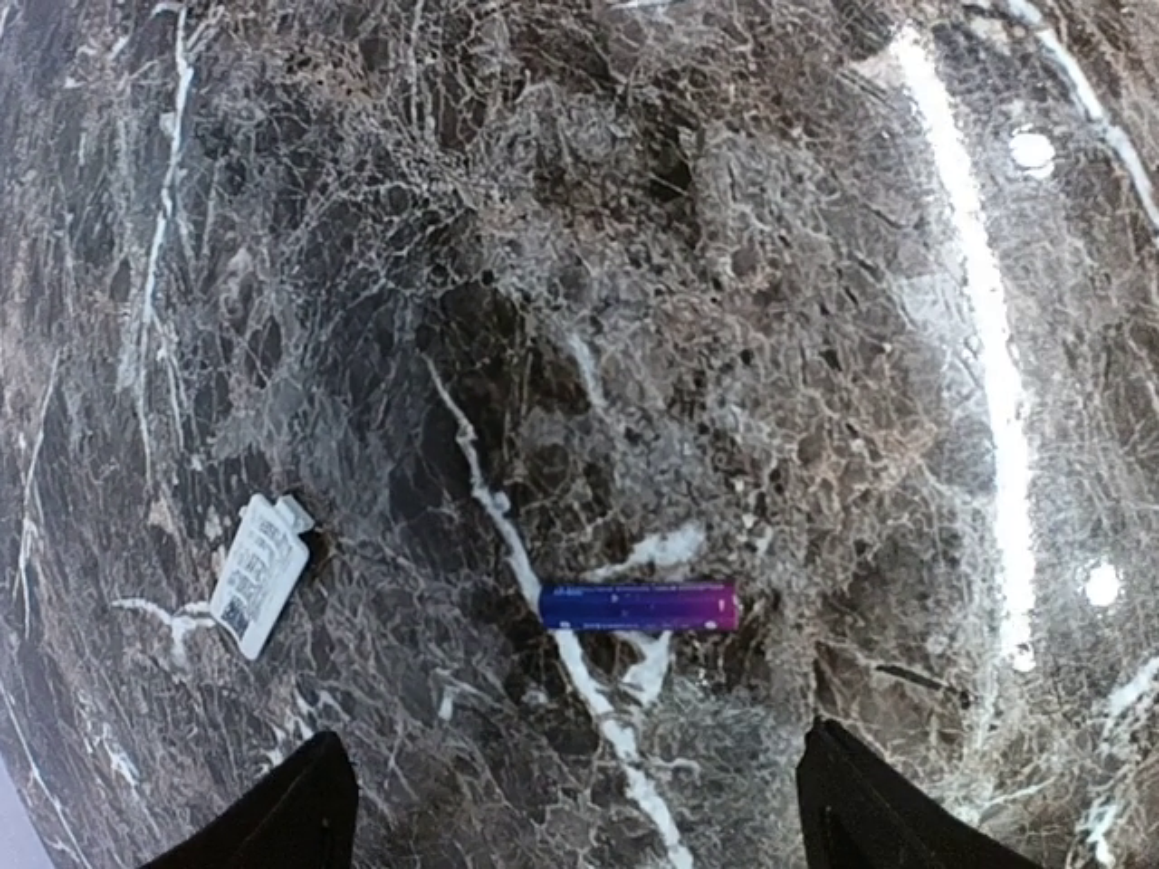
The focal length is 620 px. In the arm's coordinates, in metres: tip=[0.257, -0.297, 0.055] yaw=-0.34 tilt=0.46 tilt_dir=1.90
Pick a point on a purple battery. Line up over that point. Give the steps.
Purple battery: at (690, 605)
Where the gripper would land: (634, 663)
Gap right in the image ≈ 0.012 m
Gap up in the image ≈ 0.017 m
Image right, in the arm's axes = (cos(yaw), sin(yaw)) = (cos(-0.34), sin(-0.34)) = (0.943, -0.333)
Image up, in the arm's axes = (-sin(yaw), cos(yaw)) = (0.333, 0.943)
Move = gap right × image right + gap up × image up = 0.012 × (0.943, -0.333) + 0.017 × (0.333, 0.943) = (0.017, 0.012) m
New position = tip + move = (0.257, -0.297) + (0.017, 0.012) = (0.274, -0.285) m
Length of the move = √(0.017² + 0.012²) = 0.021 m
Lined up before the move (within 0.02 m)? 0.021 ≥ 0.02, so no
